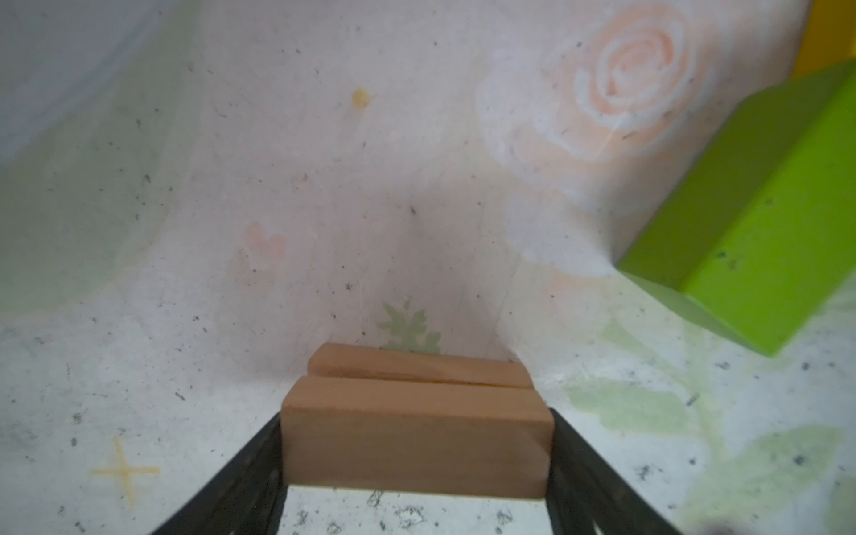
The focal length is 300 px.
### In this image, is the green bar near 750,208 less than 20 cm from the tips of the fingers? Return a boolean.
True

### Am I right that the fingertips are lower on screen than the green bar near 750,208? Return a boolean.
True

